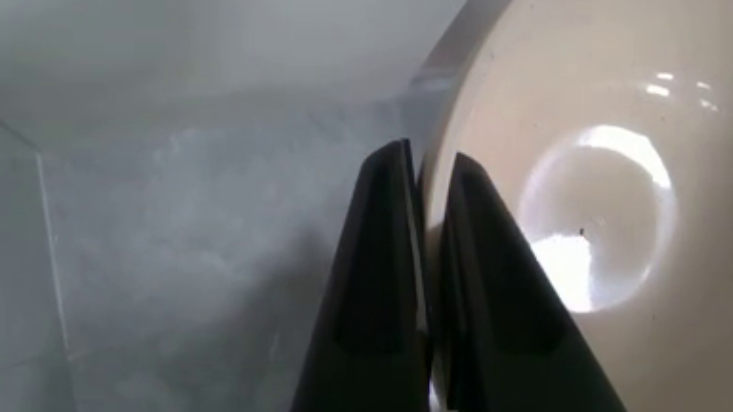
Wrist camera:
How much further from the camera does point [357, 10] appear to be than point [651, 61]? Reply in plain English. The depth gap between point [651, 61] and the farther point [357, 10] is 30.4cm.
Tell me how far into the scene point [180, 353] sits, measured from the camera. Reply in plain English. As far as I can tell, point [180, 353] is 77.0cm from the camera.
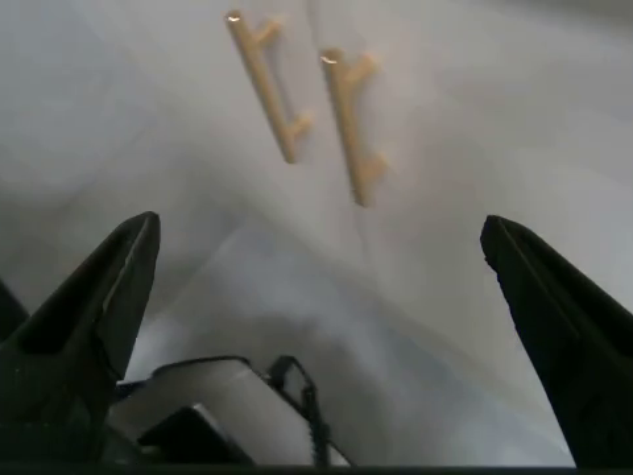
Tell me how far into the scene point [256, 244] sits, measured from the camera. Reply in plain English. As far as I can tell, point [256, 244] is 101.8cm from the camera.
